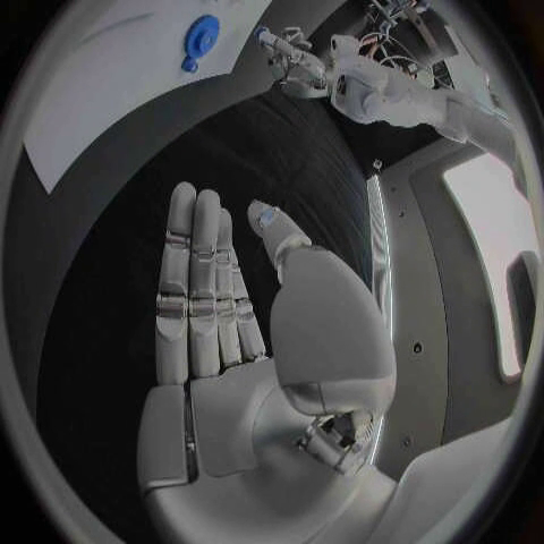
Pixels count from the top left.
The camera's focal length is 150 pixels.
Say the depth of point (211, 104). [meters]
0.300 m
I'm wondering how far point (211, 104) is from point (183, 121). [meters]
0.102 m
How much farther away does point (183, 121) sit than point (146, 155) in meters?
0.035 m
